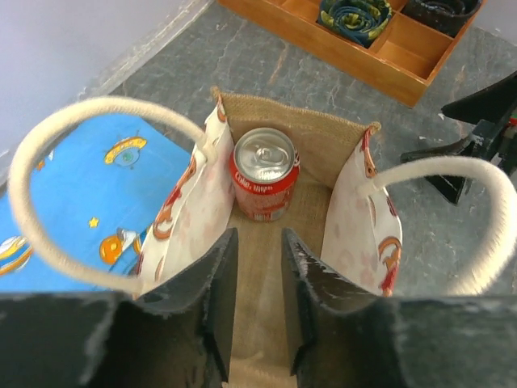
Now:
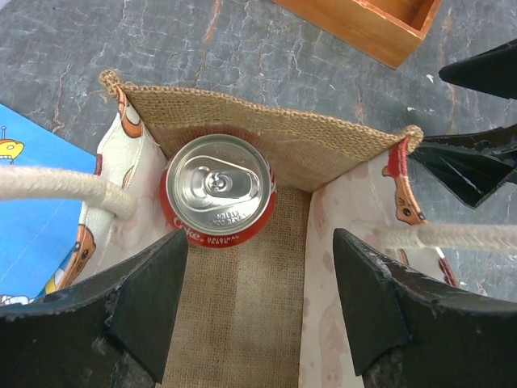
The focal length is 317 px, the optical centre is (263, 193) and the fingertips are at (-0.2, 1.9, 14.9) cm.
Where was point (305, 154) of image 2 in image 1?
[320, 146]
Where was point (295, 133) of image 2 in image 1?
[310, 127]
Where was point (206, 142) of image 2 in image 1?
[259, 132]
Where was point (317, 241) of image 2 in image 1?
[332, 217]
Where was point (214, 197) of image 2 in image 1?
[260, 162]
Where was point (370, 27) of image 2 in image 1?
[389, 77]
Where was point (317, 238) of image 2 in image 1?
[332, 215]
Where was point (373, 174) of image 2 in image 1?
[356, 153]
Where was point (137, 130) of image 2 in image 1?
[223, 118]
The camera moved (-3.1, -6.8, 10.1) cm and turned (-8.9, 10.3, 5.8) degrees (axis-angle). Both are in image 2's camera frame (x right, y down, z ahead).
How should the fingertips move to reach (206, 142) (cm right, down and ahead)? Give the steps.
Same point in image 1: (259, 132)
Lens distortion: small
With the camera's turn undone = (259, 132) rotated by (8.9, -10.3, -5.8) degrees = (191, 81)
Parallax in y = 81 - 142 = -61 px
Pixels from centre = 81 - 193 = -112 px
Depth = (focal length * move down - pixels from centre * move ahead) / parallax = (317 * (-6.8) - (-112) * 10.1) / (-61) = (-2155.6 - (-1131.2)) / (-61) = -1024.4 / (-61) = 16.8 cm
Right of the camera = (x - centre x) * depth / focal length = (206 - 263) * 16.8 / 317 = -3.0 cm
Down from the camera = (y - centre y) * depth / focal length = (142 - 193) * 16.8 / 317 = -2.7 cm
Offset = (right, down, depth) - fingertips = (-3.0, -2.7, 16.8) - (-0.2, 1.9, 14.9) = (-2.8, -4.6, 1.9) cm
Between the fingers? no
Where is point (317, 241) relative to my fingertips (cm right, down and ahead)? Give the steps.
Same point in image 1: (332, 217)
Lens distortion: small
With the camera's turn undone = (332, 217) rotated by (8.9, -10.3, -5.8) degrees = (274, 164)
Parallax in y = 164 - 241 = -77 px
Pixels from centre = 164 - 193 = -29 px
Depth = (focal length * move down - pixels from centre * move ahead) / parallax = (317 * (-6.8) - (-29) * 10.1) / (-77) = (-2155.6 - (-292.9)) / (-77) = -1862.7 / (-77) = 24.2 cm
Right of the camera = (x - centre x) * depth / focal length = (317 - 263) * 24.2 / 317 = 4.1 cm
Down from the camera = (y - centre y) * depth / focal length = (241 - 193) * 24.2 / 317 = 3.7 cm
Offset = (right, down, depth) - fingertips = (4.1, 3.7, 24.2) - (-0.2, 1.9, 14.9) = (4.3, 1.8, 9.3) cm
Between the fingers? no
